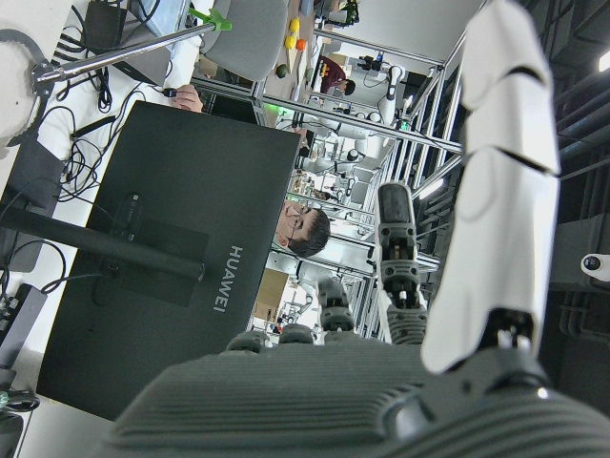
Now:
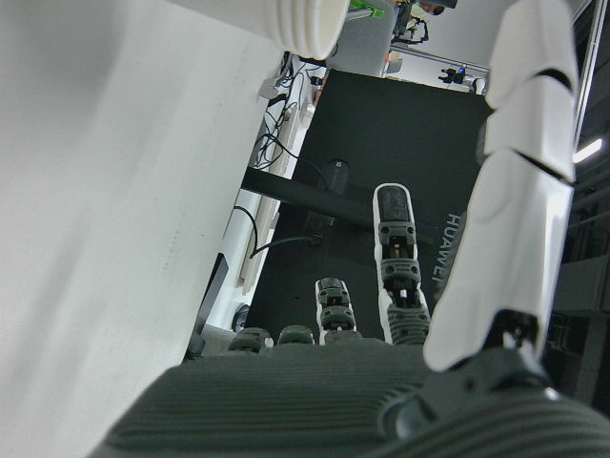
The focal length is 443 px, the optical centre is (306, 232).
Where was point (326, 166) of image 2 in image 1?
[124, 199]
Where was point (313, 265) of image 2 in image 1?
[106, 299]
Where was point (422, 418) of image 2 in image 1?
on the gripper
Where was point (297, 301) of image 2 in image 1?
[92, 333]
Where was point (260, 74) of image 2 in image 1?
out of view
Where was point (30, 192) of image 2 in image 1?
out of view
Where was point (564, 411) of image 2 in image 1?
on the gripper
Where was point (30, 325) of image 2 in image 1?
out of view
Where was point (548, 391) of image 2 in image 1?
on the gripper
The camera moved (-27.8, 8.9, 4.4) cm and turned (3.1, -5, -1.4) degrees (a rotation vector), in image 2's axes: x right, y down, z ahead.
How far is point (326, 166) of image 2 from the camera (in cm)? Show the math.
Match in image 1: (124, 199)
Lens distortion: small
Without the rotation = (124, 199) rotated by (-3.1, 5, 1.4) degrees = (169, 220)
Shift in x = 169 − 326 = -157 px
Pixels from centre = 169 − 306 = -137 px
Depth = (focal length × move right − pixels from centre × move ahead) ÷ shift = (443 × (-27.8) − (-137) × 4.4) ÷ (-157) = (-12315.4 − (-602.8)) ÷ (-157) = -11712.6 ÷ (-157) = 74.6 cm
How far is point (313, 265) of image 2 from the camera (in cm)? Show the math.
Match in image 1: (106, 299)
Lens distortion: small
Without the rotation = (106, 299) rotated by (-3.1, 5, 1.4) degrees = (147, 317)
Shift in x = 147 − 313 = -166 px
Pixels from centre = 147 − 306 = -159 px
Depth = (focal length × move right − pixels from centre × move ahead) ÷ shift = (443 × (-27.8) − (-159) × 4.4) ÷ (-166) = (-12315.4 − (-699.6)) ÷ (-166) = -11615.8 ÷ (-166) = 70.0 cm
